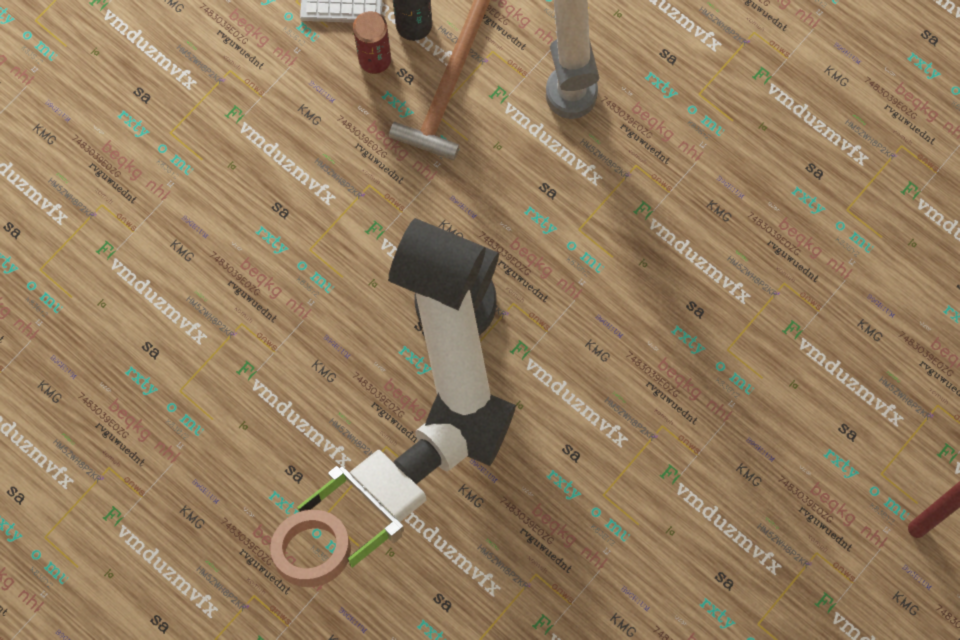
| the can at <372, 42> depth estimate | 3.10 metres |
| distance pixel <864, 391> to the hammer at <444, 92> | 0.81 metres |
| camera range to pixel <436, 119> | 3.18 metres |
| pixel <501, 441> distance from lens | 2.89 metres |
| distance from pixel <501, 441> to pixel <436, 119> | 0.58 metres |
